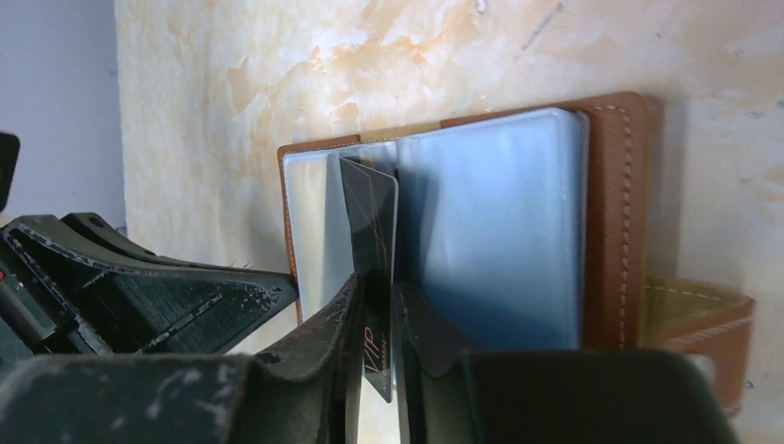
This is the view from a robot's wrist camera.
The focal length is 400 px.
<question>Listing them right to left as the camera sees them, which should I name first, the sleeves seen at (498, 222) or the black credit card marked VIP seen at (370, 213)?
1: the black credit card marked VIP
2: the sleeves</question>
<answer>2</answer>
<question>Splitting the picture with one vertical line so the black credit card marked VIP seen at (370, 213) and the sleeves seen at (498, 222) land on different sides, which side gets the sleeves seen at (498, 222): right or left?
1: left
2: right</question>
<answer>2</answer>
